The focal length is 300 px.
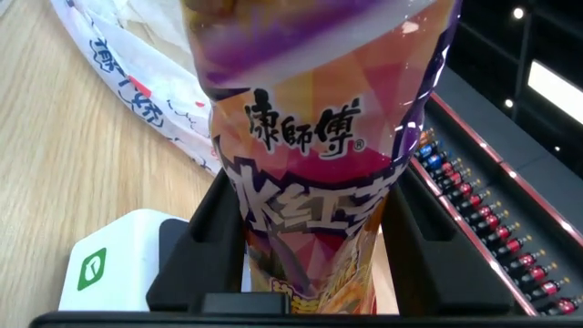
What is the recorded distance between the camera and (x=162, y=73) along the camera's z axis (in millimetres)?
291

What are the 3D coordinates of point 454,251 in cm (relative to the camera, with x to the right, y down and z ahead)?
(4.1, 2.2, 7.5)

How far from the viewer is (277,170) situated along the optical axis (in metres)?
0.074

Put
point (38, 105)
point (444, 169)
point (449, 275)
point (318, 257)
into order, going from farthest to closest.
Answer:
1. point (444, 169)
2. point (38, 105)
3. point (318, 257)
4. point (449, 275)

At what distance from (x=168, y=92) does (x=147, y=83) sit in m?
0.019

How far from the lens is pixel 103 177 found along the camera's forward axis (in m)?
0.216

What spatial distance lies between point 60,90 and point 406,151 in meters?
0.264

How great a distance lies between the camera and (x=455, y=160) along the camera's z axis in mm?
2174

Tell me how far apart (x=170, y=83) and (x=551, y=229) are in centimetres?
225.8

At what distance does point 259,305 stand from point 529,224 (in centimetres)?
230.8

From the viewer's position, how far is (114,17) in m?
0.276

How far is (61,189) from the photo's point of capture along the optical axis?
0.185m

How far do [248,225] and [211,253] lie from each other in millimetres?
19

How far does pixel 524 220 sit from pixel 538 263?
26.3 cm

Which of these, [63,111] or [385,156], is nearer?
[385,156]

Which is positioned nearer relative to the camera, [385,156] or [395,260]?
[385,156]

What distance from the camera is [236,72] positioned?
0.203 feet

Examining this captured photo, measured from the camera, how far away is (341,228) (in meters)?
0.086

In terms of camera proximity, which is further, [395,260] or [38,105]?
[38,105]

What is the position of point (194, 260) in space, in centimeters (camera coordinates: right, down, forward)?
(-2.4, 2.4, 7.4)

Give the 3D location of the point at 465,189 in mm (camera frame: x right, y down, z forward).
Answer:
(1210, 161, 2049)

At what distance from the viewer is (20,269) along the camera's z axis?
14.5 cm

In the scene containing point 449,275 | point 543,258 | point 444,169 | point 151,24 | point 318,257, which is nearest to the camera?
point 449,275
